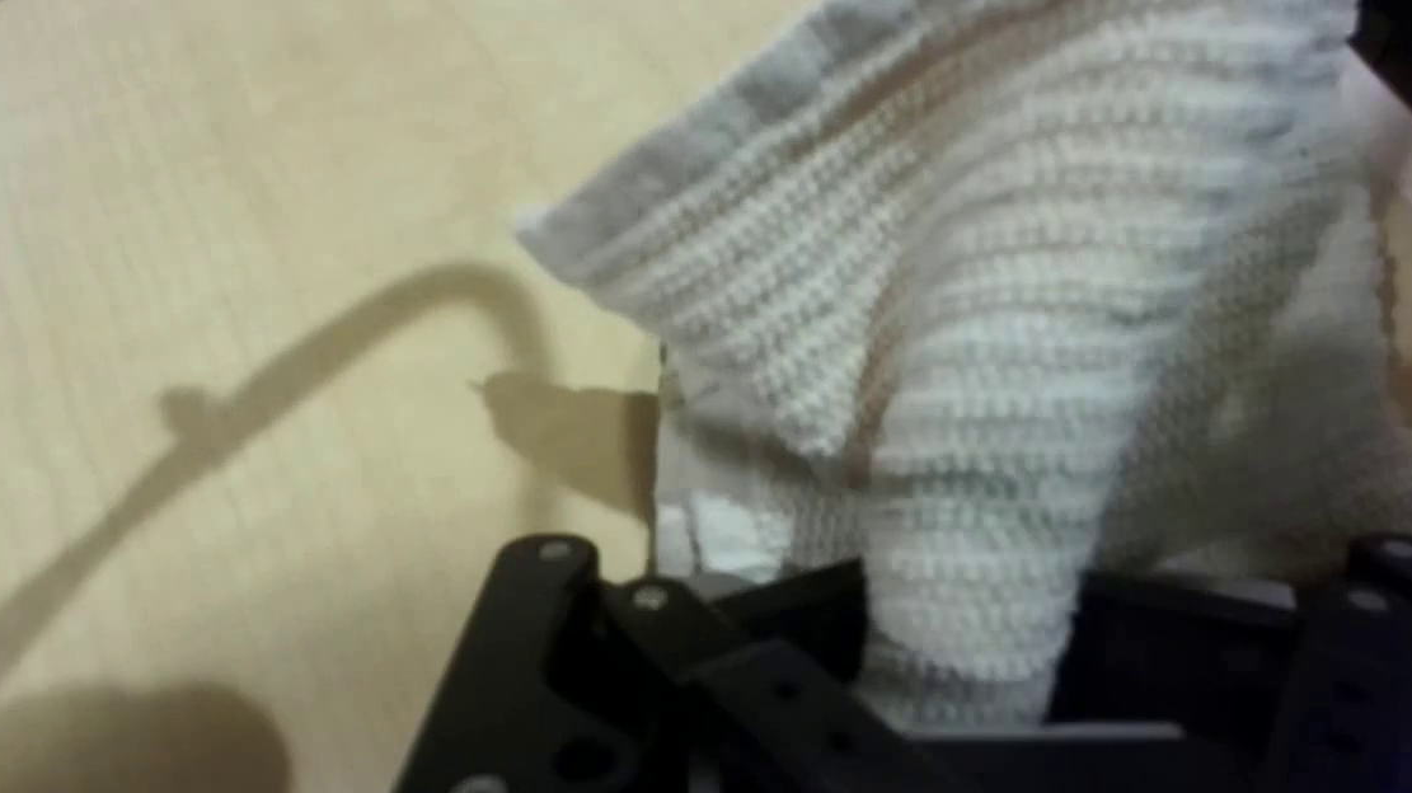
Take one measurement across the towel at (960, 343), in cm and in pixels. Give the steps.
Real span ≈ 11.1 cm
Edges: (662, 469), (1354, 178)
Span in pixels = √((1354 - 662)² + (469 - 178)²) = 751 px
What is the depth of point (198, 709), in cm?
15.1
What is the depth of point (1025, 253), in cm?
11.8
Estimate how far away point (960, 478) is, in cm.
11.8
